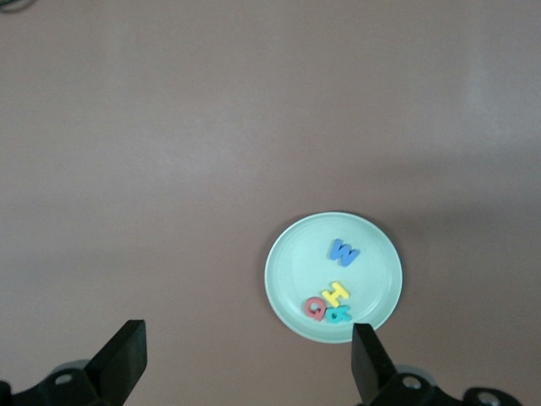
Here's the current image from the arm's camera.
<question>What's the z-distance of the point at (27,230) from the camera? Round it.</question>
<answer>0.58 meters</answer>
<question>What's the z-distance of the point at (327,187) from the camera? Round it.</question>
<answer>0.52 meters</answer>
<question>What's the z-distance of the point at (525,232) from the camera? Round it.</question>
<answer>0.50 meters</answer>
